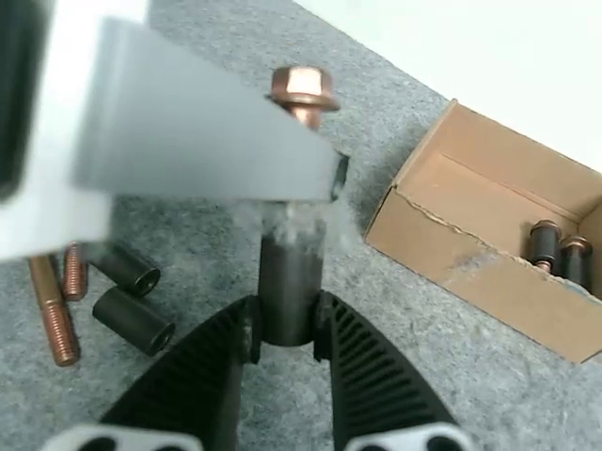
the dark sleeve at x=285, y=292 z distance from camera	12.1 cm.
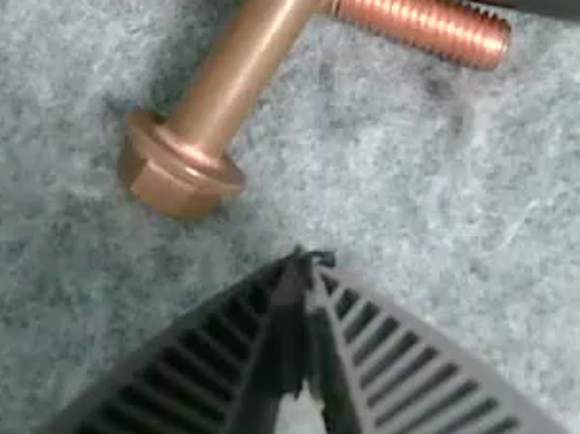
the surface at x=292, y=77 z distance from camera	13.4 cm.
